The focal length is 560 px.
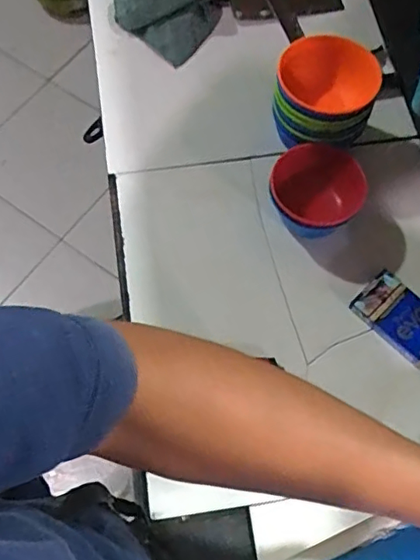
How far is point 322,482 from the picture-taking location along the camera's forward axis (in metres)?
0.28

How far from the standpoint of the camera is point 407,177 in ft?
2.24

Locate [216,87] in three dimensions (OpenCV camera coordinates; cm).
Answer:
(0.8, -25.5, 74.9)

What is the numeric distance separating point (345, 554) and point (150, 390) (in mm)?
197

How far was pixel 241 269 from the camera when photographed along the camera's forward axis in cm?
78.3

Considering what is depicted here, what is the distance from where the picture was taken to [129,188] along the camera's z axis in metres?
0.71

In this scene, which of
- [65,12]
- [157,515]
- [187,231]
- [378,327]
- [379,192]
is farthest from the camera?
[65,12]

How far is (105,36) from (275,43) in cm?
23.0

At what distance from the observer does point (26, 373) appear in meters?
0.22

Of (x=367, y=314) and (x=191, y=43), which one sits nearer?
(x=367, y=314)

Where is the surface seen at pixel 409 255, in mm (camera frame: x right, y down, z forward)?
(235, -28, 661)

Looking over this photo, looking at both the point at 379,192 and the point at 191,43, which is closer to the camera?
the point at 379,192

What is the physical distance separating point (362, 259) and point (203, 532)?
1.143 feet

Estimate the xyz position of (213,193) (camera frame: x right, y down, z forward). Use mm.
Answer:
(4, -113, 738)

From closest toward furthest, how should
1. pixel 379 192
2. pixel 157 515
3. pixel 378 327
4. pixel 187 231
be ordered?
1. pixel 157 515
2. pixel 378 327
3. pixel 379 192
4. pixel 187 231

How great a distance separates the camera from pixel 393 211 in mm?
668

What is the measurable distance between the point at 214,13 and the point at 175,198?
0.27 metres

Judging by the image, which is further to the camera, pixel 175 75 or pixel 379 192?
pixel 175 75

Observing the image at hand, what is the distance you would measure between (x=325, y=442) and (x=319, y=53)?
499 mm

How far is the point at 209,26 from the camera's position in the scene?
781 mm

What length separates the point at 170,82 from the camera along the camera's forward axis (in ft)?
2.46

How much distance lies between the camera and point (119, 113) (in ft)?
2.37

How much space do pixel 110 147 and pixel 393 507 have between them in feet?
1.83
